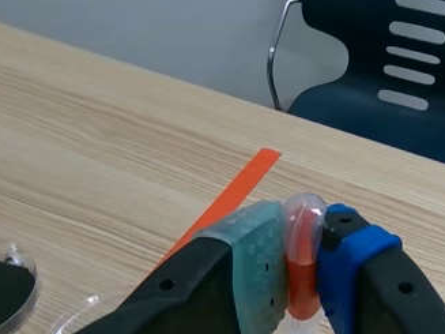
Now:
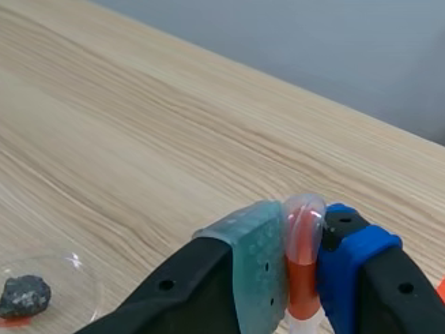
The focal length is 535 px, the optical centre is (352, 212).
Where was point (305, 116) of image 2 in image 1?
[113, 79]
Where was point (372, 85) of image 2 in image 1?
[192, 73]
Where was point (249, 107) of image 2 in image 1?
[60, 73]
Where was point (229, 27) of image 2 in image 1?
[39, 20]
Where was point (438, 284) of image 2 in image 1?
[227, 189]
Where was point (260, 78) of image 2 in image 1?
[69, 50]
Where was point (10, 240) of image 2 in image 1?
out of view
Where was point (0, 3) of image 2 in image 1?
out of view
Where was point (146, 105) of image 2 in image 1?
out of view
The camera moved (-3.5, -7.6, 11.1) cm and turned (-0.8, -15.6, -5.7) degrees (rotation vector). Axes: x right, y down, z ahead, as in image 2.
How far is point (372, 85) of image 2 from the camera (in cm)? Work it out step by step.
In image 1: (192, 73)
Lens distortion: small
With the camera's turn undone = (192, 73) rotated by (0.8, 15.6, 5.7) degrees = (356, 63)
Parallax in y = 63 - 85 = -22 px
Pixels from centre = 63 - 212 = -149 px
Depth = (focal length · move down - pixels from centre · move ahead) / parallax = (535 · (-7.6) - (-149) · 11.1) / (-22) = (-4066 - (-1653.9)) / (-22) = -2412.1 / (-22) = 109.6 cm
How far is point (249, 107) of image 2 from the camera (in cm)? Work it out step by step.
In image 1: (60, 73)
Lens distortion: too large to triangulate
Depth ≈ 48.4 cm
